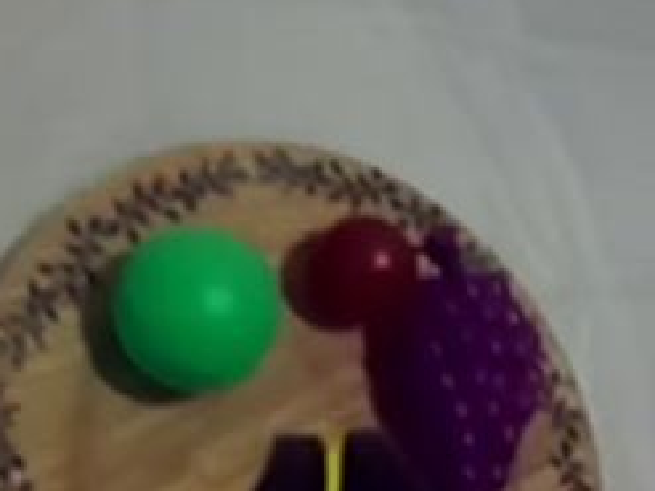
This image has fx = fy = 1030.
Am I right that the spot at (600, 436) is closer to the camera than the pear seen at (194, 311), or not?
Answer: No.
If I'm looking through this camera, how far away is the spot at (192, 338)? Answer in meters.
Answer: 0.409 m.
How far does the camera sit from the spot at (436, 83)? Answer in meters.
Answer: 0.625 m.
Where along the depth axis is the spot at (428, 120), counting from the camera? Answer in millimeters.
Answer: 608 mm.
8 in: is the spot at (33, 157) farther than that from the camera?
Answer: Yes.
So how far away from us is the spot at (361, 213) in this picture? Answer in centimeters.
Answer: 52.8 cm.
